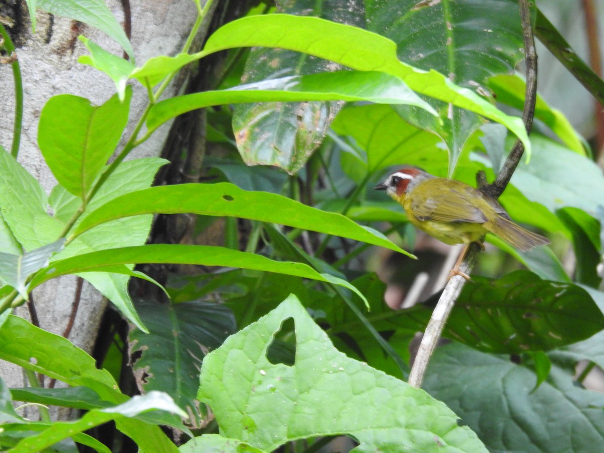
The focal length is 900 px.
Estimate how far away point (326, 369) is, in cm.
33.7
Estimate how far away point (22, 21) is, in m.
0.394
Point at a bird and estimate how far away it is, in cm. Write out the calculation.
Pixel: (455, 211)
Opposite edges: (383, 181), (545, 244)
Apparent span = √((545 − 383)² + (244 − 181)²) = 174 px
Real span ≈ 11.3 cm
Distance from the camera = focal length × real span / apparent span = 900 × 11.3 / 174 = 58.4 cm
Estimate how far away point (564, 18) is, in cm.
79.9
